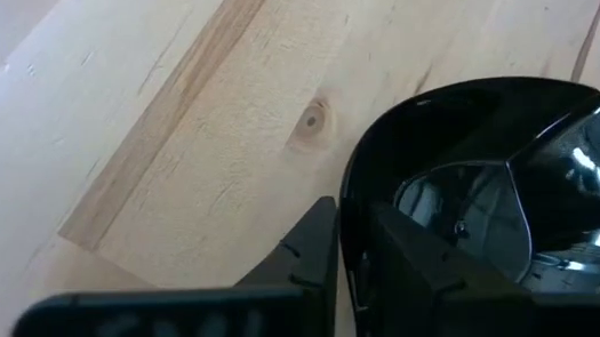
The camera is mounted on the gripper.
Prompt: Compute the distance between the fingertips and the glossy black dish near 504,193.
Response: ~44 millimeters

